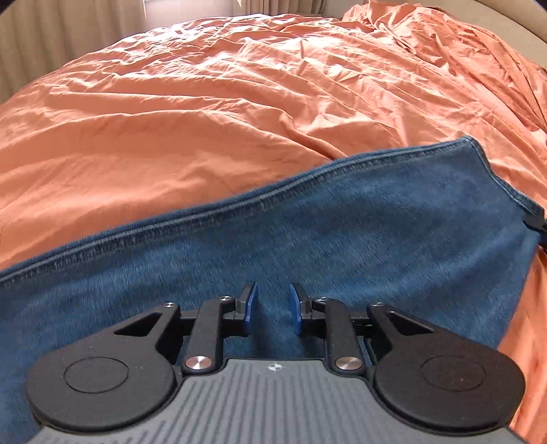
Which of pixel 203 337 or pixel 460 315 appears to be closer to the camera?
pixel 203 337

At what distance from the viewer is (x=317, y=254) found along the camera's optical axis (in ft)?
0.531

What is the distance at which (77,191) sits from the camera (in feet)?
0.626

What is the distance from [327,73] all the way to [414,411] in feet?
1.499

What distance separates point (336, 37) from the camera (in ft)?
1.815

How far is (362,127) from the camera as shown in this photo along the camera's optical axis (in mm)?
258

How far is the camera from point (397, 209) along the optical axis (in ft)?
0.602

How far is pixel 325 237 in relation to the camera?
0.169 metres

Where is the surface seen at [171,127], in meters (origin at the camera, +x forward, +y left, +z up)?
(0.241, 0.110, 0.107)

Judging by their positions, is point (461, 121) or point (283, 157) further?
point (461, 121)

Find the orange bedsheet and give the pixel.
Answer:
[204,119]

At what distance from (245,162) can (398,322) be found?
0.595 ft

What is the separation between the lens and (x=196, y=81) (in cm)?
30.9

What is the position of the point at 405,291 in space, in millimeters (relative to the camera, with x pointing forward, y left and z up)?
(148, -86, -41)

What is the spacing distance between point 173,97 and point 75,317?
279 millimetres

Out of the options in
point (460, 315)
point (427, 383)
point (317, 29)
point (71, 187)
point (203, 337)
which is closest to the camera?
point (427, 383)

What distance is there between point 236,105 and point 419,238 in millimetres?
241

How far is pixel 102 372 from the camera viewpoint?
4.8cm
